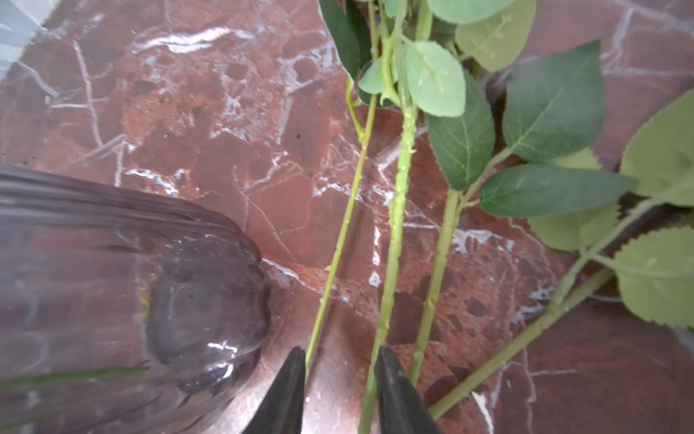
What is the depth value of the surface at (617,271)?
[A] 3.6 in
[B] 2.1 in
[A] 3.6 in
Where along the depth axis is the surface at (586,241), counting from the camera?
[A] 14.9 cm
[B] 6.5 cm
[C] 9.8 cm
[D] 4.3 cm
[C] 9.8 cm
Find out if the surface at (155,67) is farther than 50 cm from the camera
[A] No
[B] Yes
[A] No
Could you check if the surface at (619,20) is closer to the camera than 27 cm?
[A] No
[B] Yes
[B] Yes
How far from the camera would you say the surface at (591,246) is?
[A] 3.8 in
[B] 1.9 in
[A] 3.8 in
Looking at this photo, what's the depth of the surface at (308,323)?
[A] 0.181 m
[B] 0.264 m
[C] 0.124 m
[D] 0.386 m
[C] 0.124 m
